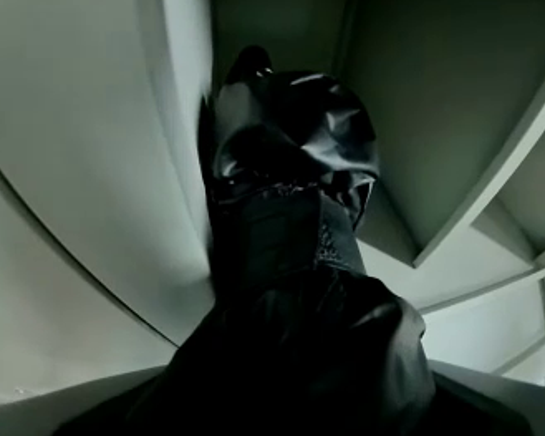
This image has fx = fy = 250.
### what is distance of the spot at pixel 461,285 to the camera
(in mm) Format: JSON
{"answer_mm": 226}

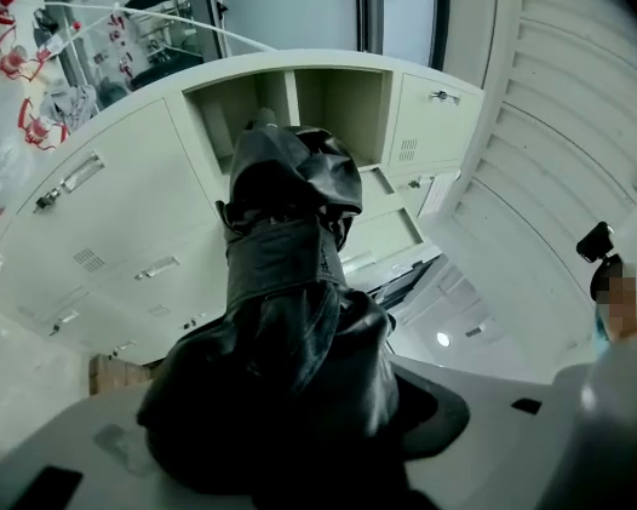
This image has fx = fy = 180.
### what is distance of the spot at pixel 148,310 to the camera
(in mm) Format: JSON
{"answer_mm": 436}

